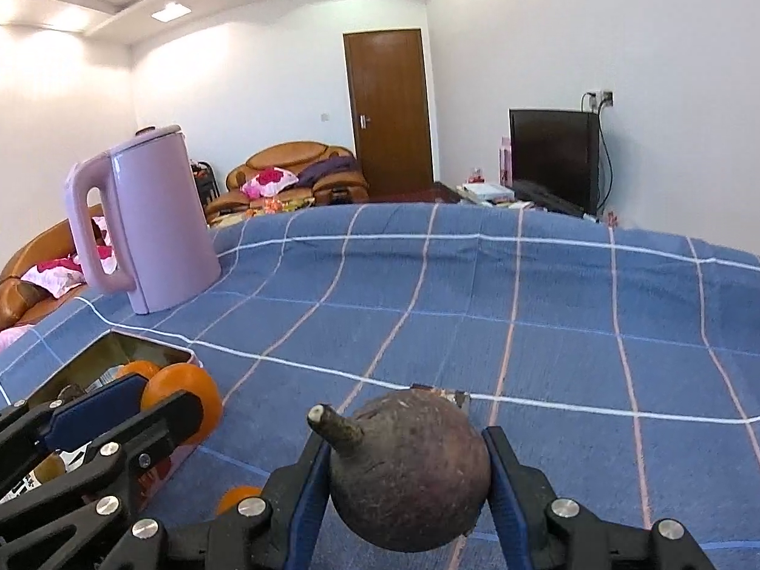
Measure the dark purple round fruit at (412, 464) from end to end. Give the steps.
Physical size ≈ 4.3 cm
Edges: (330, 491), (484, 442)
Size in the image = √((484 - 330)² + (491 - 442)²) = 162 px
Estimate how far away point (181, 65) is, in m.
2.788
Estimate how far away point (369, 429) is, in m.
0.091
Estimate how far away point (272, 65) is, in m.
3.081
